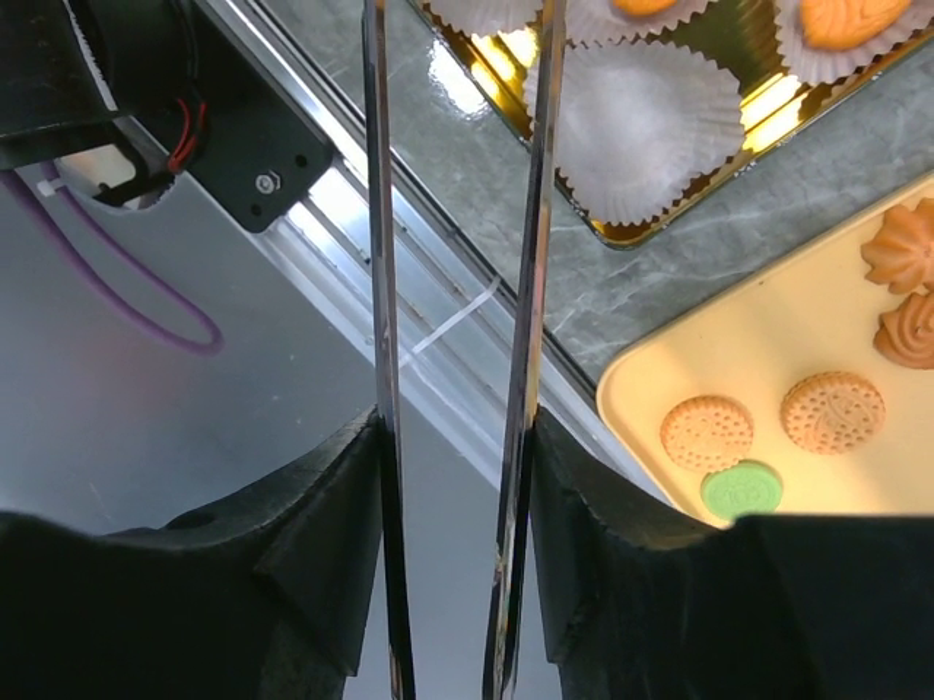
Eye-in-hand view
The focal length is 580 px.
In the picture, is moving to the yellow tray located at (803, 320) from the centre a move away from or towards the right edge?
towards
Which direction, right or left, would you tug the orange fish cookie located at (838, 25) to get it nearer the middle of the image?
left
